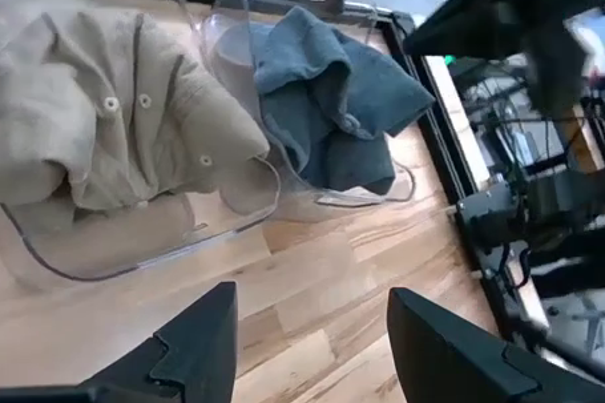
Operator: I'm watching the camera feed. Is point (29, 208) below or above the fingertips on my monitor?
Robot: Above.
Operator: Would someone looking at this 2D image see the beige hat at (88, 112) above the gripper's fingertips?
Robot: Yes.
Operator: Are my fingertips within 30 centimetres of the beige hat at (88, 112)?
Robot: Yes.
